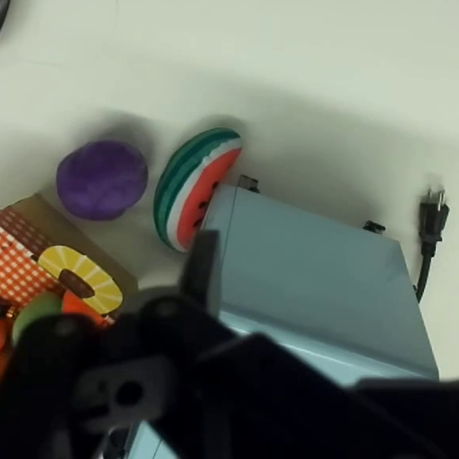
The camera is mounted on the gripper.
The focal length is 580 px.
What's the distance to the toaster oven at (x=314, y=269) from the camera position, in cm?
45.2 centimeters
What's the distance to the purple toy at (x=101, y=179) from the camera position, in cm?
49.8 centimeters
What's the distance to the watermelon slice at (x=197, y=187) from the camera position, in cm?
51.4 centimeters
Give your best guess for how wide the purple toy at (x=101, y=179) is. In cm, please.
8.0 centimeters
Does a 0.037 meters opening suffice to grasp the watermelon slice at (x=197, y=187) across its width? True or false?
False
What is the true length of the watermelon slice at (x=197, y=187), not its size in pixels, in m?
0.119 meters
